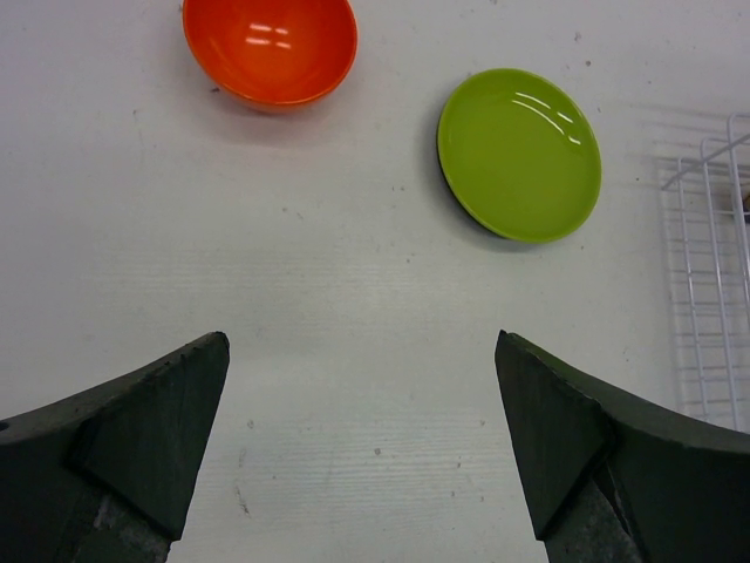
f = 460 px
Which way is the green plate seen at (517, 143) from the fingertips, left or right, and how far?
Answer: right: 12.5 cm
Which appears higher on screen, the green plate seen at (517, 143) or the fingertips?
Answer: the green plate seen at (517, 143)
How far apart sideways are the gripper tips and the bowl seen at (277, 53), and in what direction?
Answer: left: 6.7 cm
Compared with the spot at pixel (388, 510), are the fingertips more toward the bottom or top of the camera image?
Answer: top
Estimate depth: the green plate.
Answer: 38.8 cm
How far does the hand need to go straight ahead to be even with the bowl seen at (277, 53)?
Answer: 27.0 cm
